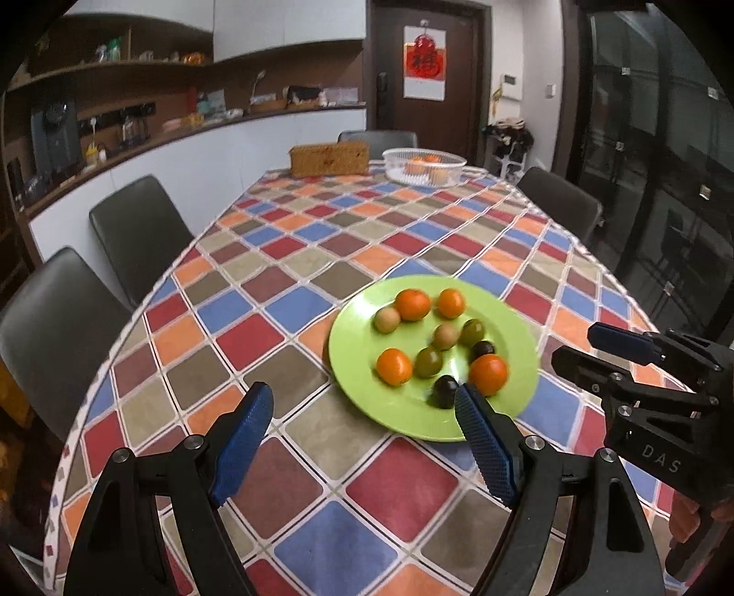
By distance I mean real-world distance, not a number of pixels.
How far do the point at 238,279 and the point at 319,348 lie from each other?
19.8 centimetres

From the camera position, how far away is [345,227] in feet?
1.729

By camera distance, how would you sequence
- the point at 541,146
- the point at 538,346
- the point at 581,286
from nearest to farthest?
the point at 538,346, the point at 581,286, the point at 541,146

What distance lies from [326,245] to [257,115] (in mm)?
1700

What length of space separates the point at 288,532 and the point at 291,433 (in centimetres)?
9.0

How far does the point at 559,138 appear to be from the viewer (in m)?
1.245

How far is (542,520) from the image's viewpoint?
1.74 inches

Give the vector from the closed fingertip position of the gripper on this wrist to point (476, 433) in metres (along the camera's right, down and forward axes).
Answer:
(0.043, 0.011, -0.036)

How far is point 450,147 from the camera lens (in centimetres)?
205.6

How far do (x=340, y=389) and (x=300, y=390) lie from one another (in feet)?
0.127

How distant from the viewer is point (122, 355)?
0.282 metres

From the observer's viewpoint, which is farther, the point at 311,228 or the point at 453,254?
the point at 311,228

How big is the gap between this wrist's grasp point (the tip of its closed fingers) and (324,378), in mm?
149

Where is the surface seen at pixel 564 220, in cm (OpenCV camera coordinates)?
(53.2, -24.2, 58.3)

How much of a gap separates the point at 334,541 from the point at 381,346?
19.5 cm

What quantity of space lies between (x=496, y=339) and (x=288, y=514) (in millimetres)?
273

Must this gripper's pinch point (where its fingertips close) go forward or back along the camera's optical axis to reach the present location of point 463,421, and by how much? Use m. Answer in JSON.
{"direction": "back", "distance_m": 0.022}

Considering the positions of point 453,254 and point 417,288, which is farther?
point 453,254

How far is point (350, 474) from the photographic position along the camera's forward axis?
198 mm

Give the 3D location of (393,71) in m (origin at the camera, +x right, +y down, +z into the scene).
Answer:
(0.235, -1.896, 1.613)

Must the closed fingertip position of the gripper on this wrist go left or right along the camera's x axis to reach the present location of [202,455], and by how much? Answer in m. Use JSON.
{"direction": "left", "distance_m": 0.051}

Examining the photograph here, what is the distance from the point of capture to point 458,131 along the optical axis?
195.2 cm

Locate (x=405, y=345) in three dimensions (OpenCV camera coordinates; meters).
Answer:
(0.044, 0.036, 0.296)

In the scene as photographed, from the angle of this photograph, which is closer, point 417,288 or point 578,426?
point 578,426

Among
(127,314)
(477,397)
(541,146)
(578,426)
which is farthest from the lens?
(541,146)

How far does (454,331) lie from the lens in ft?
0.916

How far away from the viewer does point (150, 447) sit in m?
0.197
